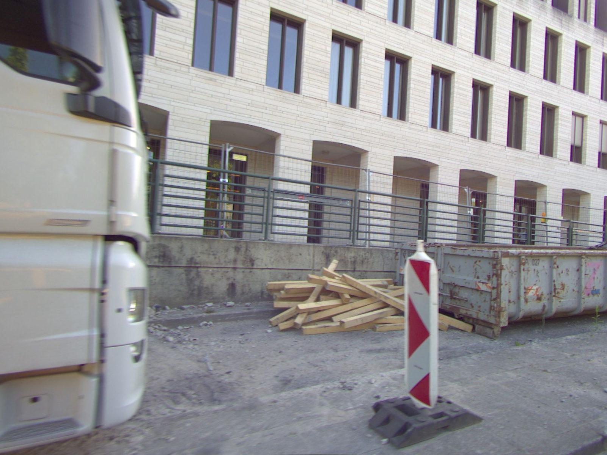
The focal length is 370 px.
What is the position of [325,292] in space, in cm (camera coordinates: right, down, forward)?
(39, 110, 653)

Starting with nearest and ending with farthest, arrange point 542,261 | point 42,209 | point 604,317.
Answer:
point 42,209
point 542,261
point 604,317

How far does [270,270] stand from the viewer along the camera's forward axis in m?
7.09

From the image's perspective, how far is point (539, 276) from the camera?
5.77m

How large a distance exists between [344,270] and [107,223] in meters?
6.08

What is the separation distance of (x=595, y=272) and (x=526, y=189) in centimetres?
1753

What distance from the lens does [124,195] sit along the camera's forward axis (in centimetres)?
217

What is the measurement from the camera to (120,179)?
2.17 m

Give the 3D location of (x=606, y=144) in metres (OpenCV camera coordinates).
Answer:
(17.51, -4.63, 20.94)

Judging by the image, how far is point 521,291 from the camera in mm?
5571

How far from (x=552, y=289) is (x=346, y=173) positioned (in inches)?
476

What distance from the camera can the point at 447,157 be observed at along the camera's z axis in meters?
16.1

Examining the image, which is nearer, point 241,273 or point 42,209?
point 42,209

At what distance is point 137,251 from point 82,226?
44 centimetres

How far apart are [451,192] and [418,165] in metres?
1.98

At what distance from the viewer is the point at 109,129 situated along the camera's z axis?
2.15m

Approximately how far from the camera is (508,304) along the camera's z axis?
5487 mm

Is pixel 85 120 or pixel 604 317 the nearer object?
pixel 85 120

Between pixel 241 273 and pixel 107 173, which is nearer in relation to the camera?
pixel 107 173

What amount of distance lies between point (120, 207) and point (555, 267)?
639 cm

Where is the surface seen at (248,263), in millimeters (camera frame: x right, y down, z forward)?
(-1002, 641, 6910)

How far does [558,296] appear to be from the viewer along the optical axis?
593 centimetres

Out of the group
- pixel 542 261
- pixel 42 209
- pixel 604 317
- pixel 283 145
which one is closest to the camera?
pixel 42 209
